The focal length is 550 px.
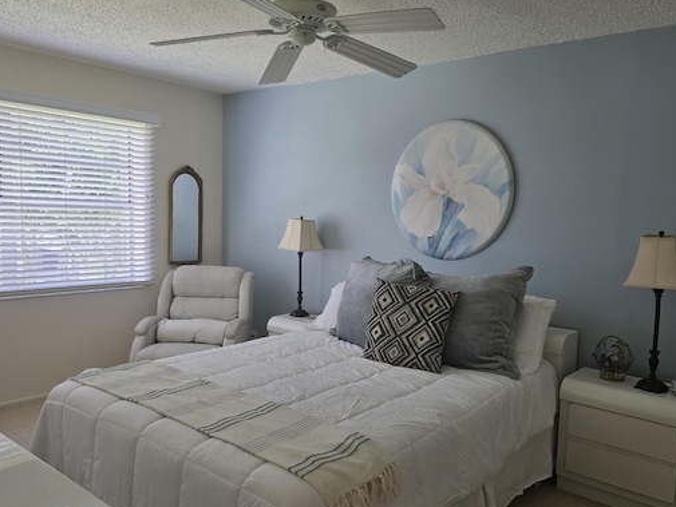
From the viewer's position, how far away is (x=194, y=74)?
14.0ft

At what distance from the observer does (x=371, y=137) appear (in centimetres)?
402

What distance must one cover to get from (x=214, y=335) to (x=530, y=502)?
2.40m

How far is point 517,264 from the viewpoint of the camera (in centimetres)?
334

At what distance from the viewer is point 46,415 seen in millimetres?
2342

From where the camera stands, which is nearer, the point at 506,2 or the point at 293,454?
the point at 293,454

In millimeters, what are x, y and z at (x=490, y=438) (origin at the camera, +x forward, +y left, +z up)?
(2273, -648, -784)

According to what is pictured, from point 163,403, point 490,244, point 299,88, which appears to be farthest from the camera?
point 299,88

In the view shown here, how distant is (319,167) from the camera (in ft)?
14.3

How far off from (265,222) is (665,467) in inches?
134

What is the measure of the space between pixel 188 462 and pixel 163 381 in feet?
2.32

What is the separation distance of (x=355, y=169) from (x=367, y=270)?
111cm

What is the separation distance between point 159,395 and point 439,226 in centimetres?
213

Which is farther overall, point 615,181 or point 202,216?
point 202,216

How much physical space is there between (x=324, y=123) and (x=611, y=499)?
3.15 metres

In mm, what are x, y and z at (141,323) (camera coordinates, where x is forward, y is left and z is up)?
(4046, 1447, -515)

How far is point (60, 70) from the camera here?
3.92 metres

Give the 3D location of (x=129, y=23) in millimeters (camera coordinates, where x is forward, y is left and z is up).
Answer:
(3091, 1141, 1256)

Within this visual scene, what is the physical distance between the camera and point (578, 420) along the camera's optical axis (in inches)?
108

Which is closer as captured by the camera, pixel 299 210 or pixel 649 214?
pixel 649 214

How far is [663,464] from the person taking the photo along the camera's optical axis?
2.49 m

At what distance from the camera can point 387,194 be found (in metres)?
3.93

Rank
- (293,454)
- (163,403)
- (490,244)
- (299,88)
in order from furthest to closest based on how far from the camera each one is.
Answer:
(299,88), (490,244), (163,403), (293,454)
